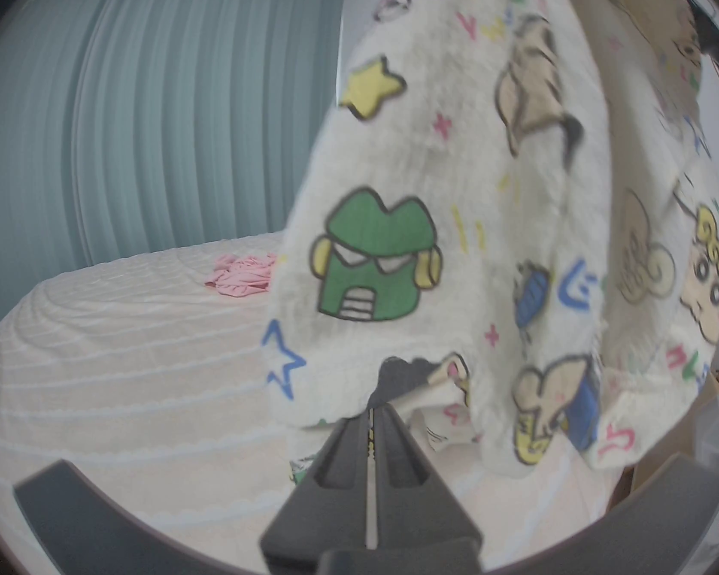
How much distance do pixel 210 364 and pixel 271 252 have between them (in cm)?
57.8

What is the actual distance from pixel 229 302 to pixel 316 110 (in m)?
1.523

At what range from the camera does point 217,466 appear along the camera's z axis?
6.79 inches

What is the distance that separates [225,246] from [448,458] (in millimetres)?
1116

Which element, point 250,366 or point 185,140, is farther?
point 185,140

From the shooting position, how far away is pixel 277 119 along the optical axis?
120.5 cm

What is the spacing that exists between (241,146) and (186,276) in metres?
0.993

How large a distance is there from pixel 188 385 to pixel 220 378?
0.167ft

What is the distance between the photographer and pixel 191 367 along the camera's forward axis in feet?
0.966

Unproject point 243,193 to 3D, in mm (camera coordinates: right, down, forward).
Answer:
(-740, -594, 1262)

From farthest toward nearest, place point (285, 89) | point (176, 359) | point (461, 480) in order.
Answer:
point (285, 89) > point (176, 359) > point (461, 480)

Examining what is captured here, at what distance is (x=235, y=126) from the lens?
1064 millimetres

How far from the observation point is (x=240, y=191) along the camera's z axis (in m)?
1.246

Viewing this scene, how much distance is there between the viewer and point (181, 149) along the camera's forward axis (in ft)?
3.109

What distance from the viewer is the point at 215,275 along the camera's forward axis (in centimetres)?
57.3

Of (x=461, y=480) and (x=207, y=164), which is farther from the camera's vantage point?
(x=207, y=164)

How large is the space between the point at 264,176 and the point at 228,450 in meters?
1.505

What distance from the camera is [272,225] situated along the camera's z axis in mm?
1504

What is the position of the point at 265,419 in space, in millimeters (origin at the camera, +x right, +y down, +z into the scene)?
(-115, 159, 235)

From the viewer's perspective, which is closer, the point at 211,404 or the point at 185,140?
the point at 211,404

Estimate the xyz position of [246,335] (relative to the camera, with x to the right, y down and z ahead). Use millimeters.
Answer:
(-207, 88, 379)

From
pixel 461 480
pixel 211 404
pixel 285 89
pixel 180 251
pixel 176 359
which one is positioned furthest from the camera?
pixel 285 89

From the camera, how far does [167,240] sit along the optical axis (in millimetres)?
1091
